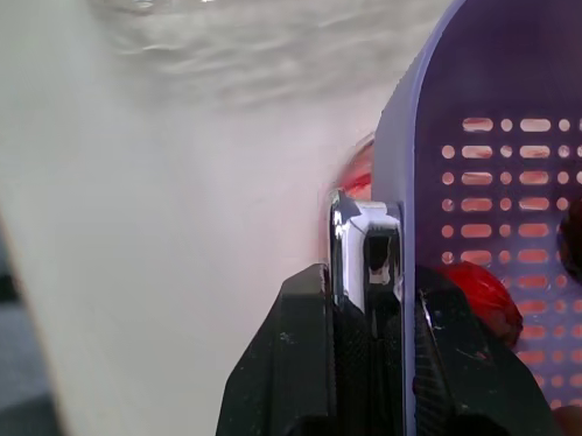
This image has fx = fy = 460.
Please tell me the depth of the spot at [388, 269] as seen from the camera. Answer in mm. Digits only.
72
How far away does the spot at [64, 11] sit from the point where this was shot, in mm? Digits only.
233
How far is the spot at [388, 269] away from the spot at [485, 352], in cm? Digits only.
1.9
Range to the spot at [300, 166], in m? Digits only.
0.226
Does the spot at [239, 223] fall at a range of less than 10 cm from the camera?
no
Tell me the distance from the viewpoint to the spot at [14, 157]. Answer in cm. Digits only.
22.4
